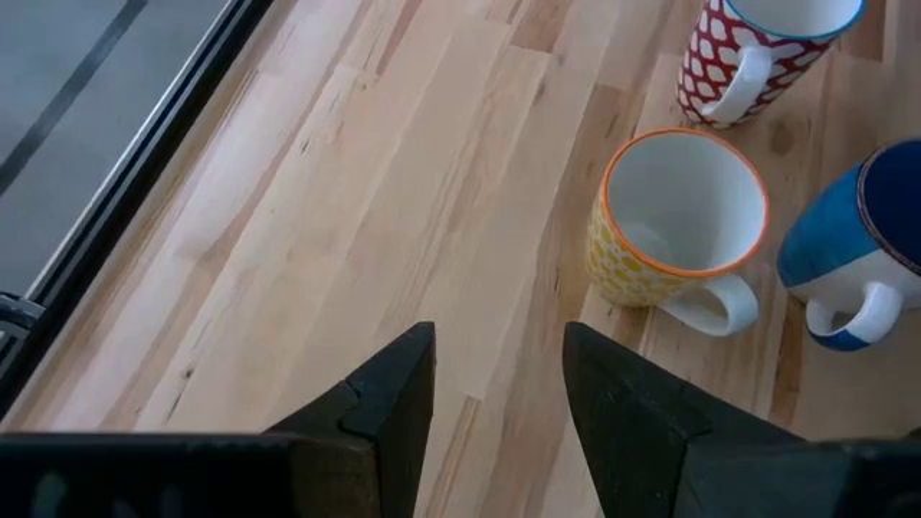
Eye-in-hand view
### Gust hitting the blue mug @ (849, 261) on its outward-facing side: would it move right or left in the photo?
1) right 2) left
2)

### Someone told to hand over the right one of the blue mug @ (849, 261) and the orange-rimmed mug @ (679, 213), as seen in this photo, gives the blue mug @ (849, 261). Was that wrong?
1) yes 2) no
2)

